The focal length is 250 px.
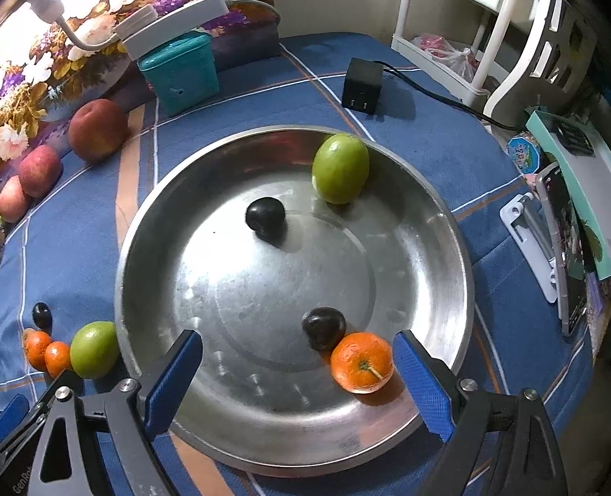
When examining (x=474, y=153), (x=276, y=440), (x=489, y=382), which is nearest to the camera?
(x=276, y=440)

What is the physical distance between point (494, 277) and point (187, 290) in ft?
0.826

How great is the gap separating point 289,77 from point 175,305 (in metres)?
0.291

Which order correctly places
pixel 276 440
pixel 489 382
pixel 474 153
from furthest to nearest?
pixel 474 153, pixel 489 382, pixel 276 440

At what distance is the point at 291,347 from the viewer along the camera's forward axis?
155 mm

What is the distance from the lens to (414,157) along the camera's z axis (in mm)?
219

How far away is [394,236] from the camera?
0.183 m

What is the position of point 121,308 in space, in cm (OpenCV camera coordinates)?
(-12.0, 3.8, 12.9)

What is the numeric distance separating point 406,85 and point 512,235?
23.3 centimetres

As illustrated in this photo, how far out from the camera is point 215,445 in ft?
0.335

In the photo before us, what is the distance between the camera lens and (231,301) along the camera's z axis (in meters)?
0.166

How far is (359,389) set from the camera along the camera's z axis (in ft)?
0.403

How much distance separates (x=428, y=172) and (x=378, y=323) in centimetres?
14.9

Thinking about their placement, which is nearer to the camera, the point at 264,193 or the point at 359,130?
the point at 264,193

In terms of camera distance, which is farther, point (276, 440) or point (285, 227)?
point (285, 227)

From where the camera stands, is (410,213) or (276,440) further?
(410,213)

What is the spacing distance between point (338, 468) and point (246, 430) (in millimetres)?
61

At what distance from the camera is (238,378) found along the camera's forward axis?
14.6cm

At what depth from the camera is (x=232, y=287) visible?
6.70 inches

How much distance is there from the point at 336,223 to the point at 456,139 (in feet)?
0.634

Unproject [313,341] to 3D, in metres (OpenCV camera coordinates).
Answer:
(0.005, 0.056, 0.143)

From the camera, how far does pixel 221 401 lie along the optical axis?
0.136 metres

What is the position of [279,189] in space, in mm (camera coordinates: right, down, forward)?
(-20, -47, 199)
